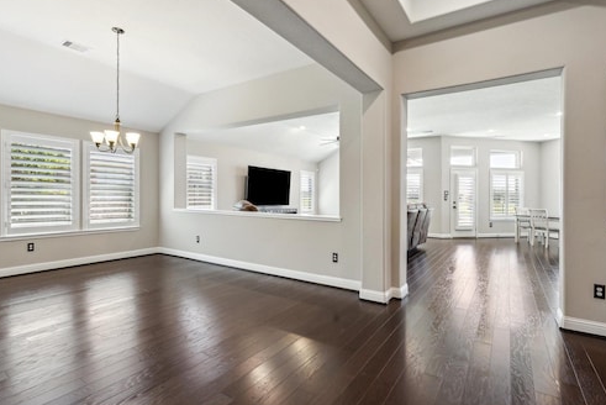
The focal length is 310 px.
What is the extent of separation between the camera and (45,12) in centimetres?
300

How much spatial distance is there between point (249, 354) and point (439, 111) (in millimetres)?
5605

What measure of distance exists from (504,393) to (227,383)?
1.70 metres

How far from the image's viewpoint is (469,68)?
9.97 ft

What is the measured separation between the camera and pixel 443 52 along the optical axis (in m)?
3.17

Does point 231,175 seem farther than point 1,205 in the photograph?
Yes

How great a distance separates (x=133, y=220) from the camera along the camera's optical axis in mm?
5855

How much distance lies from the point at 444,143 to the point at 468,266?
4337 mm

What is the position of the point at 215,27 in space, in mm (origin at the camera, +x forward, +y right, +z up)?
(3290, -947, 1898)

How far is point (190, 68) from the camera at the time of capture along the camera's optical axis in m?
4.33

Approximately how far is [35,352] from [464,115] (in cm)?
719

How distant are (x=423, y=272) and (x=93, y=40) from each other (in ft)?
17.6

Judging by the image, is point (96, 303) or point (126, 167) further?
point (126, 167)

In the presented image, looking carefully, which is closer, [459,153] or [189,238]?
[189,238]

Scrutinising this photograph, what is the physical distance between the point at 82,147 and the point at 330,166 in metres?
6.98

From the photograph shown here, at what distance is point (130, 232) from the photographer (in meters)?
5.81

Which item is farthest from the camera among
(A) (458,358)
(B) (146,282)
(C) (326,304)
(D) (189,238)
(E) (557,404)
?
(D) (189,238)

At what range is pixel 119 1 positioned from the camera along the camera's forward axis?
283 cm

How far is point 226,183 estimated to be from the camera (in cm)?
754

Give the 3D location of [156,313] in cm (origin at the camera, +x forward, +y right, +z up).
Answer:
(321, -147, -110)

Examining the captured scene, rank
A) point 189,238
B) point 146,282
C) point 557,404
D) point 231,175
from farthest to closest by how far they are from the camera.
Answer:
point 231,175
point 189,238
point 146,282
point 557,404

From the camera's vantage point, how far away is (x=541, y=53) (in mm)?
2733

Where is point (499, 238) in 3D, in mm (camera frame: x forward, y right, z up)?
(8373, 5281, -956)
